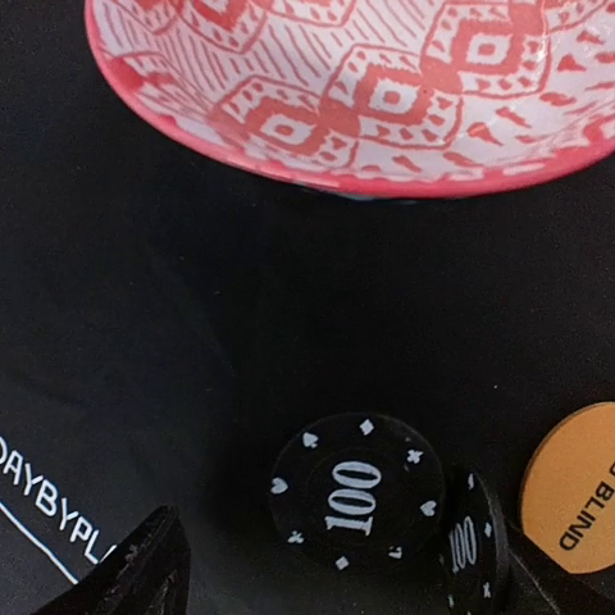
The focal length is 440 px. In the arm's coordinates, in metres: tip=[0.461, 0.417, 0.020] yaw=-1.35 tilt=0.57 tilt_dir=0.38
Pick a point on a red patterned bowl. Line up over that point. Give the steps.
Red patterned bowl: at (358, 96)
Where the gripper would land: (323, 524)
Error right in the picture ≈ 0.011 m
Error up in the picture ≈ 0.105 m
Picture right, in the arm's axes = (cos(yaw), sin(yaw)) = (cos(-1.35), sin(-1.35)) = (0.219, -0.976)
Picture up, in the arm's axes = (-sin(yaw), cos(yaw)) = (0.976, 0.219)
Move = error right × picture right + error up × picture up = 0.011 × (0.219, -0.976) + 0.105 × (0.976, 0.219) = (0.105, 0.012) m
Target = tip + move = (0.461, 0.417) + (0.105, 0.012) = (0.566, 0.429) m
Distance to move = √(0.105² + 0.012²) = 0.106 m
Lined up already (within 0.02 m)? 0.106 ≥ 0.02, so no
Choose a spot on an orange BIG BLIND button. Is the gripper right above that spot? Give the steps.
Orange BIG BLIND button: at (600, 473)
Where the gripper would land: (323, 524)
Error right in the picture ≈ 0.072 m
Error up in the picture ≈ 0.006 m
Picture right, in the arm's axes = (cos(yaw), sin(yaw)) = (cos(-1.35), sin(-1.35)) = (0.219, -0.976)
Picture up, in the arm's axes = (-sin(yaw), cos(yaw)) = (0.976, 0.219)
Move = error right × picture right + error up × picture up = 0.072 × (0.219, -0.976) + 0.006 × (0.976, 0.219) = (0.022, -0.069) m
Target = tip + move = (0.461, 0.417) + (0.022, -0.069) = (0.483, 0.348) m
Distance to move = √(0.022² + (-0.069)²) = 0.072 m
Lined up (within 0.02 m)? 0.072 ≥ 0.02, so no
